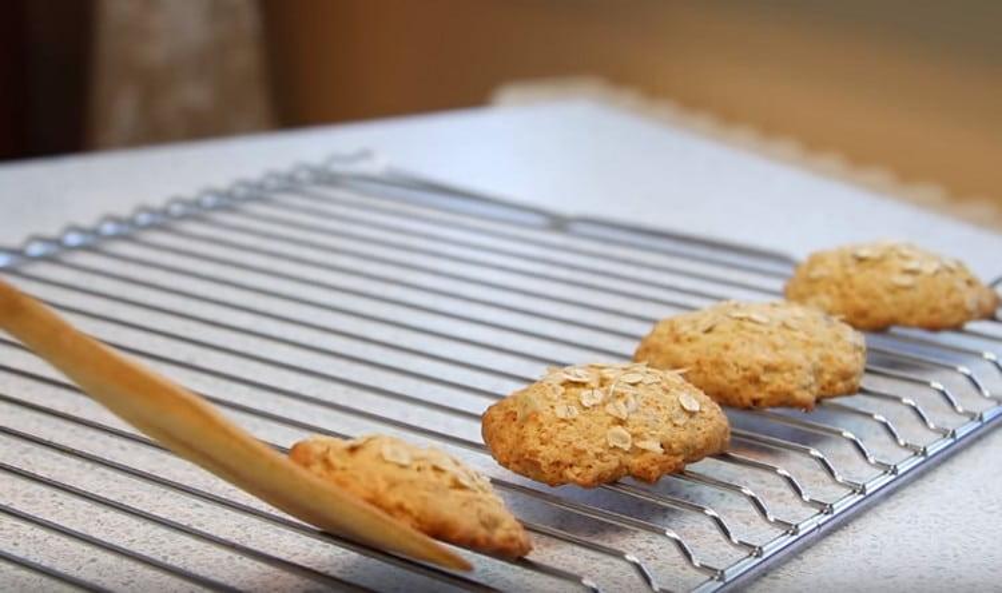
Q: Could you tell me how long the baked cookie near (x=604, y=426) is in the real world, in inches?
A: 2.6 in
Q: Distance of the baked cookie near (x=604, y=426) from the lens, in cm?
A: 65.7 cm
